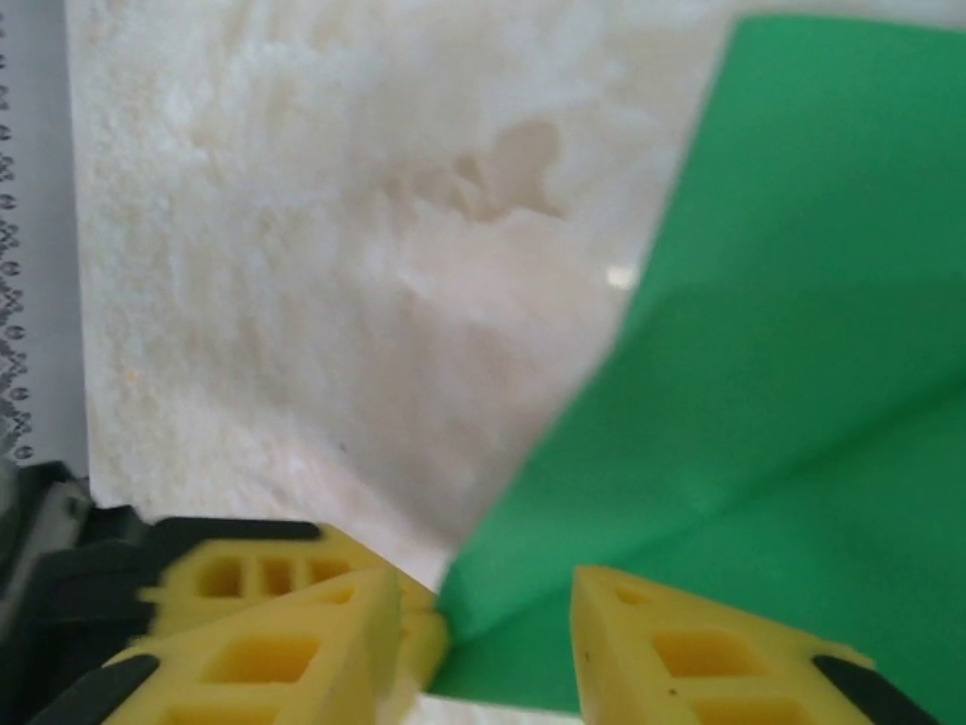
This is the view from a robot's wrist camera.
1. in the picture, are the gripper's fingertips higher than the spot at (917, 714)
yes
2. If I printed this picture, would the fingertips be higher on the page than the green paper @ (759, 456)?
no
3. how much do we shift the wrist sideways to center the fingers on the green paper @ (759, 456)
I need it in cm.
right by 5.5 centimetres
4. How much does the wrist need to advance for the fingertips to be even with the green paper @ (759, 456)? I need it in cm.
3.1 centimetres
